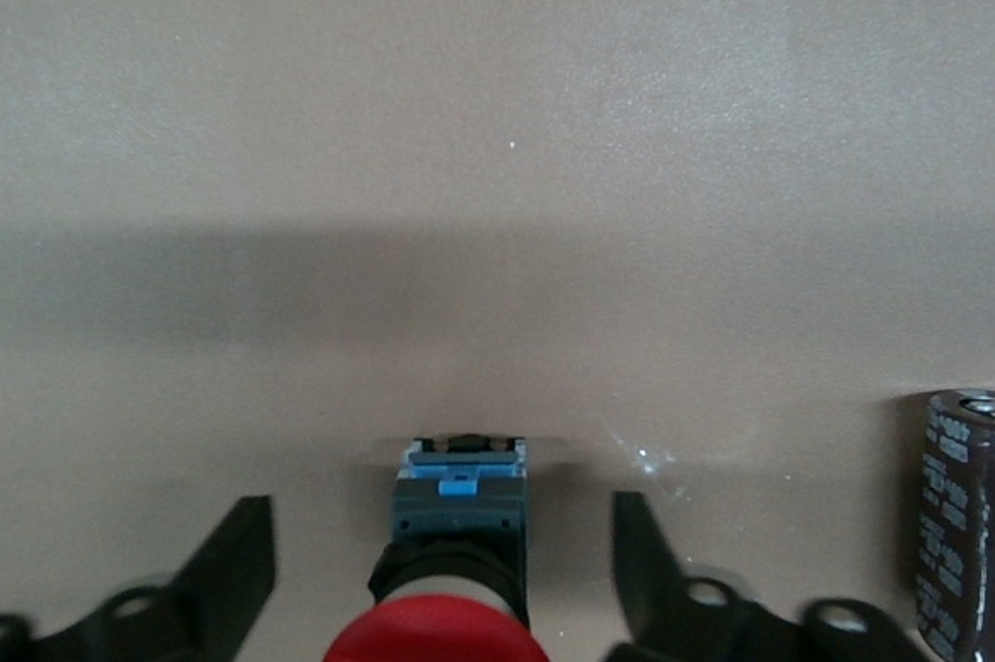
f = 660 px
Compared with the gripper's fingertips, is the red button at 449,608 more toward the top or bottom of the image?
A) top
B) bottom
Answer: B
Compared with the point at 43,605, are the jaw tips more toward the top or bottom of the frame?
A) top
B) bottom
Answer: A
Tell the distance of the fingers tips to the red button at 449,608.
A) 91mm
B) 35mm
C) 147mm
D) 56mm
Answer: D
